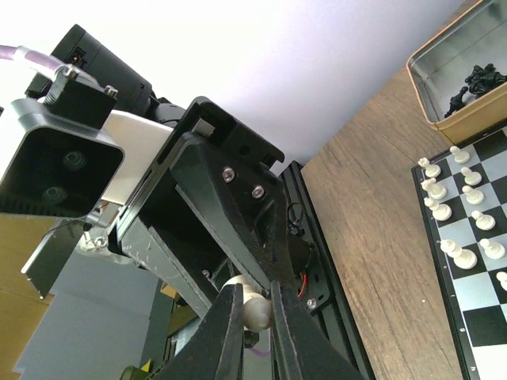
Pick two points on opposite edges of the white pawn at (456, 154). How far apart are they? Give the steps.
True size ≈ 2.2 cm
Opposite edges: (450, 151), (467, 160)
Size in pixels = √((467 - 450)² + (160 - 151)²) = 19 px
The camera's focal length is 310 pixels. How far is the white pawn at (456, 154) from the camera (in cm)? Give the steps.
Distance = focal length × true size / size in pixels = 310 × 2.2 / 19 = 35.9 cm
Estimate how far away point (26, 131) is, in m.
0.108
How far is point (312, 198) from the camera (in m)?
0.621
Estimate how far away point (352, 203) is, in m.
0.516
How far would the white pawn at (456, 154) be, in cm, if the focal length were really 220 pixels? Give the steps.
Distance = focal length × true size / size in pixels = 220 × 2.2 / 19 = 25.5 cm
